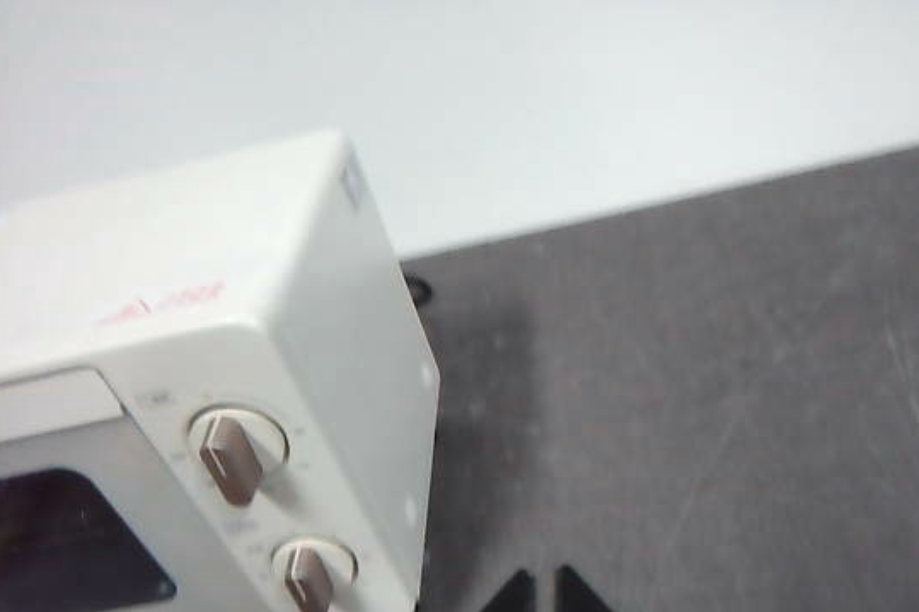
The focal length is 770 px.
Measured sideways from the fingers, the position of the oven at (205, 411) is 12.3 centimeters left.
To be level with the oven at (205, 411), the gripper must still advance 15.9 centimeters.
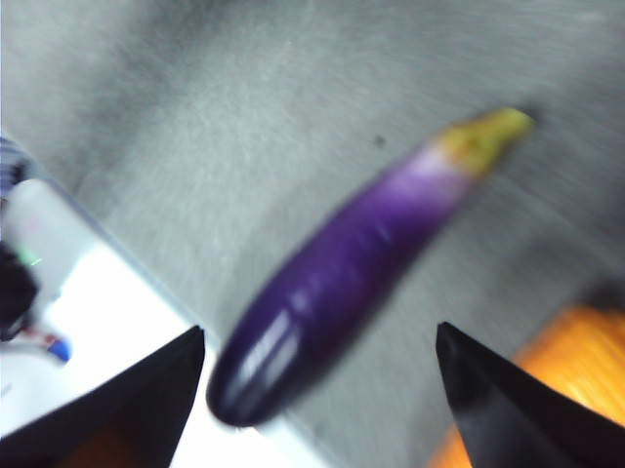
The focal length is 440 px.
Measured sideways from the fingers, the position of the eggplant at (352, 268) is 1.4 centimeters right.
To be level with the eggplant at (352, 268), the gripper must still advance 7.9 centimeters.
